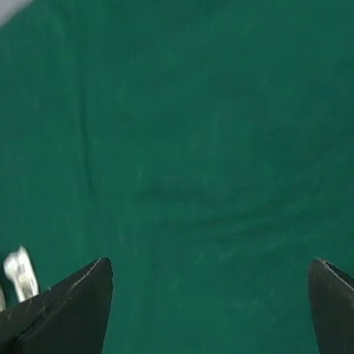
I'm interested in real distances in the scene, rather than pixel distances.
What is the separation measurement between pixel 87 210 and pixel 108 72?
133 millimetres

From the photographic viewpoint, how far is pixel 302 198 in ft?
0.896

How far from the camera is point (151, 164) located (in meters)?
0.374

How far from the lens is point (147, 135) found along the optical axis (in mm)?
379

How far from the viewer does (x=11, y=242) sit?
21.22 inches

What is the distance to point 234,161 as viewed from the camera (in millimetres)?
313

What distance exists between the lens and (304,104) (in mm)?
277

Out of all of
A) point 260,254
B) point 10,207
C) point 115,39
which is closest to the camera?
point 260,254

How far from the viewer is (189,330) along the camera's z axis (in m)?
0.331

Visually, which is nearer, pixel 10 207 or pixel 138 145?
pixel 138 145

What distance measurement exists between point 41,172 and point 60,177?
0.126 feet

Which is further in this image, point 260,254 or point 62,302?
point 260,254

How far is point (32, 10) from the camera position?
0.530 m

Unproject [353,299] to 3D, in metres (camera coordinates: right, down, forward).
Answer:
(0.043, 0.029, 0.099)

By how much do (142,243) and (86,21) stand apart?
0.232 m

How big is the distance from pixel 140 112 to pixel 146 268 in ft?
0.445

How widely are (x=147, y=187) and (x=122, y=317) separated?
12.1 cm

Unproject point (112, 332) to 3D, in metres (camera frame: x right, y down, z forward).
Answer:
(-0.060, 0.144, 0.396)

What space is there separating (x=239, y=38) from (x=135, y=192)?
0.155 metres

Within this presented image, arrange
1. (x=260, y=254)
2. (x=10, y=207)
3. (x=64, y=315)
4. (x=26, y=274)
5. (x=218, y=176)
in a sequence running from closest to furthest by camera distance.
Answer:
(x=64, y=315)
(x=260, y=254)
(x=218, y=176)
(x=26, y=274)
(x=10, y=207)

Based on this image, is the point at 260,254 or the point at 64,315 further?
the point at 260,254

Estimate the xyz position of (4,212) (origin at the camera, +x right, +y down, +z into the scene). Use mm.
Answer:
(-214, 45, 554)

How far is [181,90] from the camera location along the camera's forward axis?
0.355 m
